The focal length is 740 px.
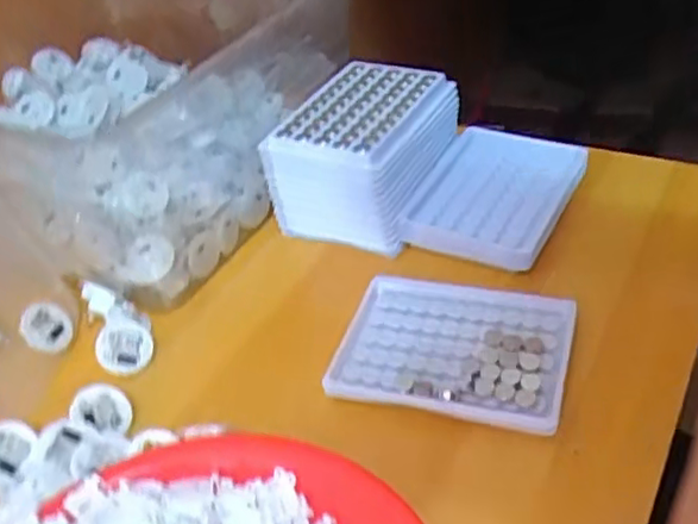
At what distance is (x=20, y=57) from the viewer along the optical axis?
651 millimetres

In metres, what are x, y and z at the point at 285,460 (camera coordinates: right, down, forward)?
(-0.031, 0.099, 0.371)

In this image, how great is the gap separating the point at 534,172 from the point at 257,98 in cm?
24.2

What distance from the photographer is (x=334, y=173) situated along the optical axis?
47.5 centimetres

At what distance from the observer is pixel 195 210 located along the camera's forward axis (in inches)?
19.74

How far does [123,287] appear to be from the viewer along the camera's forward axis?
47.9cm

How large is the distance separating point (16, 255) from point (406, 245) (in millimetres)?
249

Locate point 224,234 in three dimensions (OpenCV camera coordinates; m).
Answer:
(-0.085, -0.019, 0.507)

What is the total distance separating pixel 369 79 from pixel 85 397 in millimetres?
281

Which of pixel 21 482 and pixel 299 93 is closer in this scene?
pixel 21 482

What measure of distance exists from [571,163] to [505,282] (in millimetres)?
110

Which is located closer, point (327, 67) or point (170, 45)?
point (327, 67)

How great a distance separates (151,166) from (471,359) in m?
0.27

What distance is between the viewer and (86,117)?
1.830 ft

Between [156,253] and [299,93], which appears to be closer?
[156,253]

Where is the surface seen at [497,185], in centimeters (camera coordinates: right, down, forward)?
(10.8, -5.6, 53.1)

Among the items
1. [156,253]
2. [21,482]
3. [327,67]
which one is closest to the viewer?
[21,482]

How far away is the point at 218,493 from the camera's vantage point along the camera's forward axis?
0.36m

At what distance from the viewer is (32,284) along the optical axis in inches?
19.25

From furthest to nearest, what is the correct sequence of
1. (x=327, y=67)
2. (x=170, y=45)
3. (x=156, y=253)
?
(x=170, y=45) > (x=327, y=67) > (x=156, y=253)

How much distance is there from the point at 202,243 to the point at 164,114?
100mm

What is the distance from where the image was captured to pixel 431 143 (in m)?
0.52

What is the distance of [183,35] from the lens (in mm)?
657
